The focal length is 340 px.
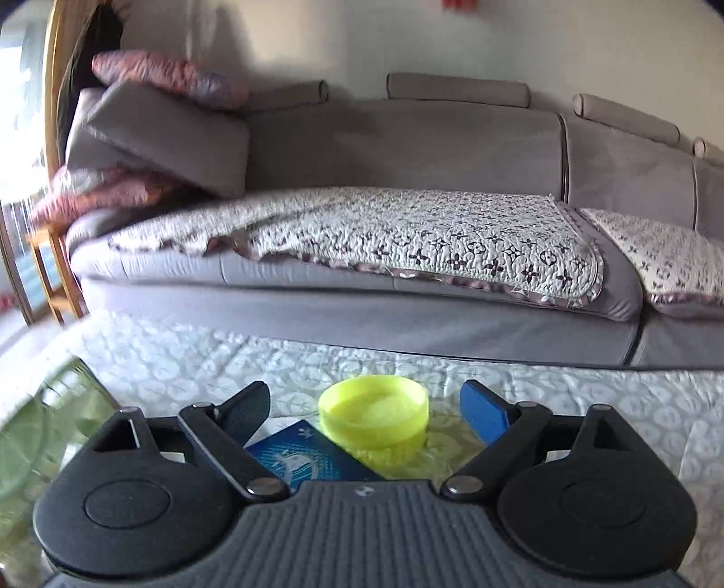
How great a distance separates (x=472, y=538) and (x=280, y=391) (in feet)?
0.476

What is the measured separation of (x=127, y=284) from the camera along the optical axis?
63.3 centimetres

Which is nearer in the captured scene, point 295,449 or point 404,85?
point 295,449

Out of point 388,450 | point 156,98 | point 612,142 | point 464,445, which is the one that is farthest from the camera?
point 612,142

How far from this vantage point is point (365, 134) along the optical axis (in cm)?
95.6

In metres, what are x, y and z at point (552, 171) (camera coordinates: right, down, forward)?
(0.563, -0.433, 0.874)

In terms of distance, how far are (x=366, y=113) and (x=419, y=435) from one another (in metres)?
1.055

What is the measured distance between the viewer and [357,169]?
99.6 cm

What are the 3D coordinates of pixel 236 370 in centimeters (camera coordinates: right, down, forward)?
(-7.9, 3.5, 18.8)

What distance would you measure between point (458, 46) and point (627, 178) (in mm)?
709

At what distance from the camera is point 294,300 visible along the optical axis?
558 mm

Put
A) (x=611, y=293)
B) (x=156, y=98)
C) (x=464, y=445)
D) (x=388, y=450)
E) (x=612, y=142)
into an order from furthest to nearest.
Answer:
(x=612, y=142)
(x=156, y=98)
(x=611, y=293)
(x=464, y=445)
(x=388, y=450)

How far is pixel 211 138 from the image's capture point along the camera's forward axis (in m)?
0.844

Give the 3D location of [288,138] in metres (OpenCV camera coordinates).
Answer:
(-0.272, -0.572, 0.994)

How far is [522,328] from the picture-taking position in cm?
49.2

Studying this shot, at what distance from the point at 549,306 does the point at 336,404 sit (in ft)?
1.445

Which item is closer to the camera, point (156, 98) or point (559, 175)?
point (156, 98)

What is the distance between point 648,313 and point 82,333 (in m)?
0.804

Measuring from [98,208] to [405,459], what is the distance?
1.021 m

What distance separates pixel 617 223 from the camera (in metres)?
0.668

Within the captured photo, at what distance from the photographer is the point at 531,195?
0.839 m

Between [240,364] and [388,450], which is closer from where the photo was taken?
[388,450]

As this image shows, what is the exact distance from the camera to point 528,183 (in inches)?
35.66
